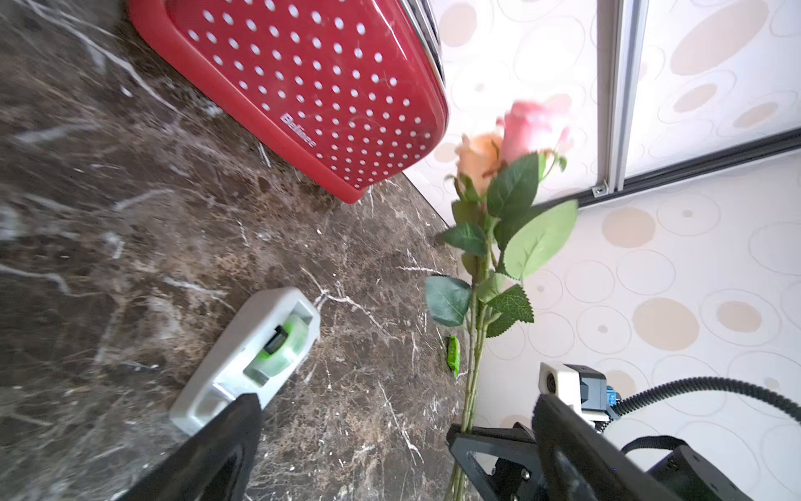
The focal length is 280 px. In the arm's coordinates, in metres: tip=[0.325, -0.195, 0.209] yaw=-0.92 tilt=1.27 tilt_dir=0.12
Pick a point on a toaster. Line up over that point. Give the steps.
Toaster: at (326, 75)
Going straight down, the gripper lands at: (140, 412)
Offset right in the image ≈ 0.004 m
Offset up in the image ≈ 0.247 m
Image right, in the arm's axes = (cos(yaw), sin(yaw)) = (cos(-0.92), sin(-0.92)) = (0.606, -0.796)
Image up, in the arm's axes = (-sin(yaw), cos(yaw)) = (0.796, 0.606)
Move = offset right × image right + offset up × image up = 0.004 × (0.606, -0.796) + 0.247 × (0.796, 0.606) = (0.199, 0.146) m
New position = tip + move = (0.325, -0.195) + (0.199, 0.146) = (0.524, -0.049) m
Length of the move = √(0.199² + 0.146²) = 0.247 m
Lined up before the move (within 0.02 m)? 0.247 ≥ 0.02, so no
